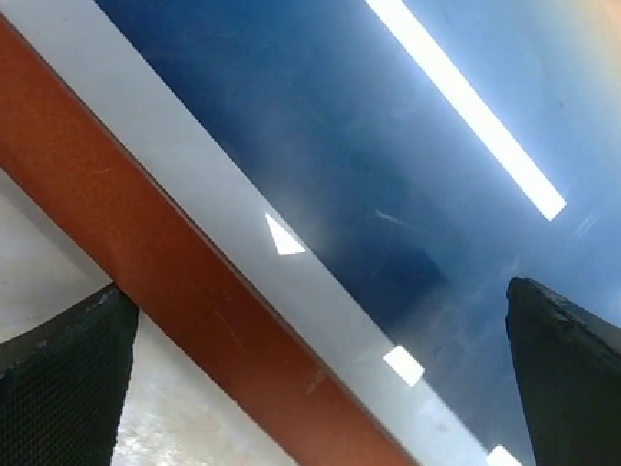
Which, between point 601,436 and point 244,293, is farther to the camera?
point 244,293

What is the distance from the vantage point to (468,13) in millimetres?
157

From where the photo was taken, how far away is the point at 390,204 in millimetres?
164

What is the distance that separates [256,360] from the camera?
0.166 meters

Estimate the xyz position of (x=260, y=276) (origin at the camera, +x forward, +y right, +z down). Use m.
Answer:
(0.161, -0.013, 0.011)

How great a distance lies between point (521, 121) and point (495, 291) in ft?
0.159

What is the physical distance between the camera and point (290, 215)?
0.160 meters

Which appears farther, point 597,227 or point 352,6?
point 597,227

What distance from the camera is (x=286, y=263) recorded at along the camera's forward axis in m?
0.162

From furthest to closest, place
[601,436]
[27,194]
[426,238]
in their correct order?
[426,238]
[27,194]
[601,436]

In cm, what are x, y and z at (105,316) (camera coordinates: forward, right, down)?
(12.4, -4.0, 1.6)

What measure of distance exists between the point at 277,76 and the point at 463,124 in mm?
51

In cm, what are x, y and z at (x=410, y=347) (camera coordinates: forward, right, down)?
(17.4, 2.8, 3.2)

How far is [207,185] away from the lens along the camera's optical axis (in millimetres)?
154

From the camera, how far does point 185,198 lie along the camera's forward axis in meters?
0.153

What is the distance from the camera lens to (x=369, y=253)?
0.543ft

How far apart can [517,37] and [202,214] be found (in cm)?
9.4

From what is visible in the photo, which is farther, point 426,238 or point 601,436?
point 426,238

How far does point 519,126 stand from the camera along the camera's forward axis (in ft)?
0.548

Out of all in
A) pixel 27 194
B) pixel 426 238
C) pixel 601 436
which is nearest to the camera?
pixel 601 436

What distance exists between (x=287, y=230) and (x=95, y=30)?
0.066 meters

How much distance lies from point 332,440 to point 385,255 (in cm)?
5.5

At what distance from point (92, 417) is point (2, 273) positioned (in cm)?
5.1
